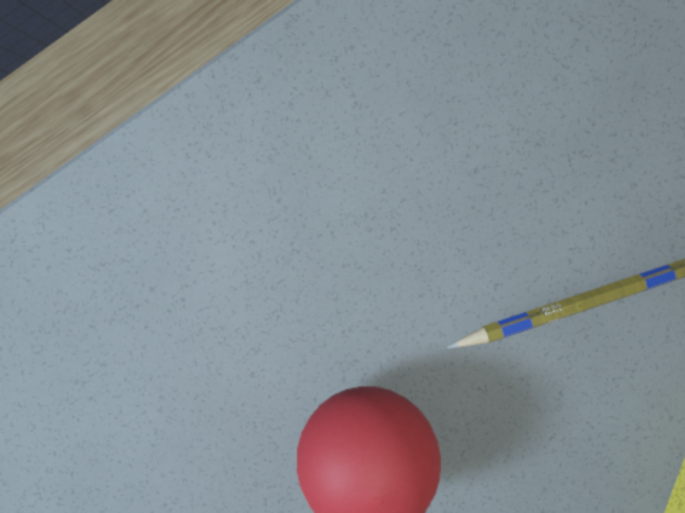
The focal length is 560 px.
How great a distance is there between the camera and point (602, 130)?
0.766ft

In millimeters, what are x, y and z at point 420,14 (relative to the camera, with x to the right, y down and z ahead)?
(31, -97, 223)

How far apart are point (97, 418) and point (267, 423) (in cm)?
7.2

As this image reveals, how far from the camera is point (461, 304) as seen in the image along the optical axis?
0.24m

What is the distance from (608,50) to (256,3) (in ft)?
2.43

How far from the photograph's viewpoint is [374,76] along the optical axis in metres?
0.23

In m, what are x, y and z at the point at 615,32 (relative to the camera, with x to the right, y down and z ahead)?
(0.111, -0.092, 0.229)

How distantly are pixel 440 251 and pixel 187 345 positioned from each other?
0.374 ft

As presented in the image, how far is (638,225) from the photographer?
9.43 inches

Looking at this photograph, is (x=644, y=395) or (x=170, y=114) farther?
(x=644, y=395)

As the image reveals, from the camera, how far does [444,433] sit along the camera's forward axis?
24.6 centimetres

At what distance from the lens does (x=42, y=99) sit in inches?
33.75

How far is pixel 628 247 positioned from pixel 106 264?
0.22m

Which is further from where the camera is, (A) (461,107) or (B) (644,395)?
(B) (644,395)

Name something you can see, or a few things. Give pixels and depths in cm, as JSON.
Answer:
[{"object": "pencil", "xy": [595, 297], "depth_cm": 23.4}, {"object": "ball", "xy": [368, 455], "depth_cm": 19.0}]

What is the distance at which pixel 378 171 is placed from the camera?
230 mm

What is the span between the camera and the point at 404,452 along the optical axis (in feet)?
0.63
